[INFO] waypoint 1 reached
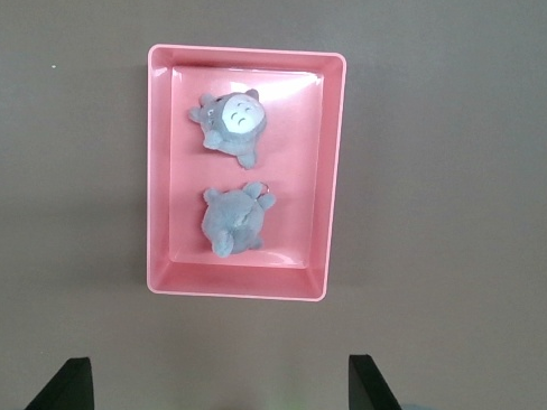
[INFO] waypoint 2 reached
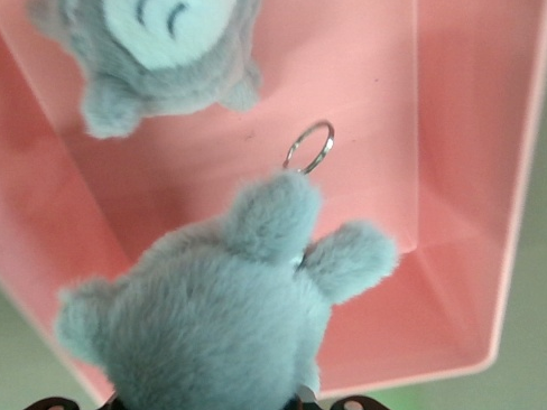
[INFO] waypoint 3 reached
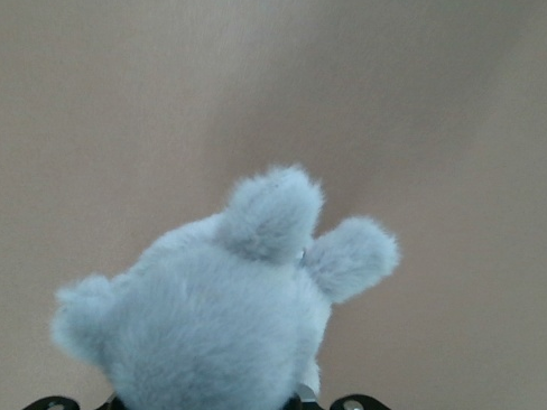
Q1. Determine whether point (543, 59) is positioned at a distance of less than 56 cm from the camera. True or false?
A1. True

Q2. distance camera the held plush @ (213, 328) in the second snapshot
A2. 10.7 cm

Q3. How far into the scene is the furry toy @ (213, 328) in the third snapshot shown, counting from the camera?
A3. 11.1 cm

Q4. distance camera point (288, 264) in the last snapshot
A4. 13.4 cm

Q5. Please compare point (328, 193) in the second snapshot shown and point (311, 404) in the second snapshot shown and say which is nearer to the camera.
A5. Point (311, 404) in the second snapshot shown

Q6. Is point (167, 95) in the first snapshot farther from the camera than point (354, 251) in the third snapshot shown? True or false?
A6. True

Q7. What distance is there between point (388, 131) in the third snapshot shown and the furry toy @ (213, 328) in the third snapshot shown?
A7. 16.7 cm

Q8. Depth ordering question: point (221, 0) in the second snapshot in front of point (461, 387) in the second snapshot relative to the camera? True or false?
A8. True

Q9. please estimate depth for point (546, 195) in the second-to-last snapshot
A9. 32.3 cm

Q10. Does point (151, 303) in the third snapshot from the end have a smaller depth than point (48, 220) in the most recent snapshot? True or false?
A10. False

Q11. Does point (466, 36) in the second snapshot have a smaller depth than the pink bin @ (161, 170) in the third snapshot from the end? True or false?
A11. True

